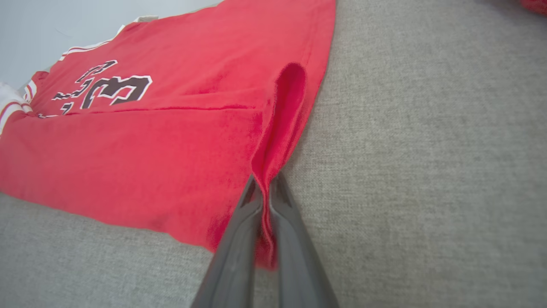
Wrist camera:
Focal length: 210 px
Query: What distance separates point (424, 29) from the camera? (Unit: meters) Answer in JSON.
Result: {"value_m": 0.12}
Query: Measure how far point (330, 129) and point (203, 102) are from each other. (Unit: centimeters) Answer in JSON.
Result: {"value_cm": 8}
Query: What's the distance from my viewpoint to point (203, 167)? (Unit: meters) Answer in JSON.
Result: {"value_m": 0.12}
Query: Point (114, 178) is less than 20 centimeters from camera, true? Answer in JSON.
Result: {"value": true}
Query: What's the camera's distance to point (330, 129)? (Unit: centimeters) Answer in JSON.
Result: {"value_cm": 11}
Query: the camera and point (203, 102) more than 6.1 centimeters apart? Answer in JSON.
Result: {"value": true}
